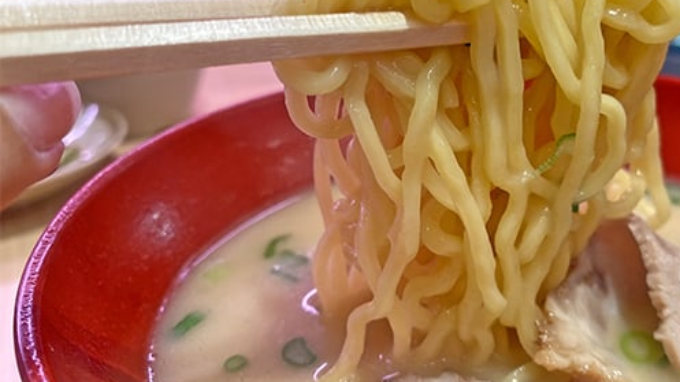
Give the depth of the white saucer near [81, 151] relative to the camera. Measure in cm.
38.5 cm
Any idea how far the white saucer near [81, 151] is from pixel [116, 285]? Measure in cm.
9.0 cm
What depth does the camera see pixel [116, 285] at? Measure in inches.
12.2 in
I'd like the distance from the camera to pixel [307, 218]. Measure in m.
0.373 m
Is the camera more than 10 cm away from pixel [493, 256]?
yes
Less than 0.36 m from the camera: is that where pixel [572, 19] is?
yes
